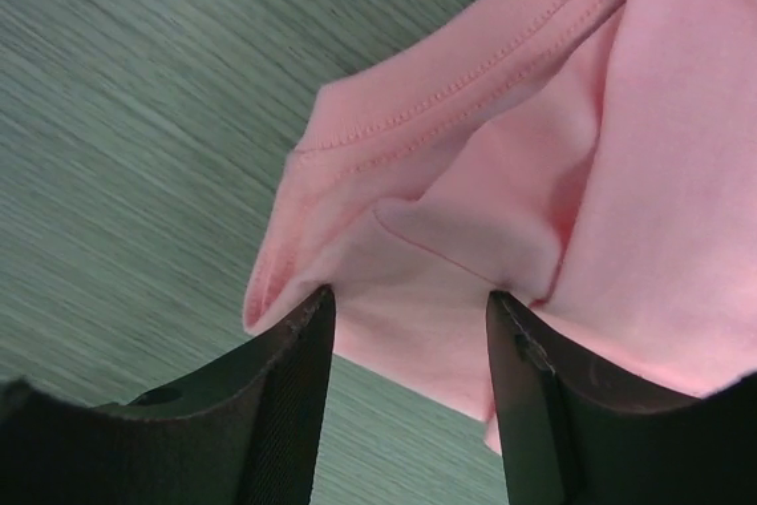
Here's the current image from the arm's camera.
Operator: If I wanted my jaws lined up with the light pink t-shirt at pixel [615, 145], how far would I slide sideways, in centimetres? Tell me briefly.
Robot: For the light pink t-shirt: 5.2cm right.
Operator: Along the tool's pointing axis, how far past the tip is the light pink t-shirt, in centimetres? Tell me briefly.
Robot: 2.2cm from the fingertips.
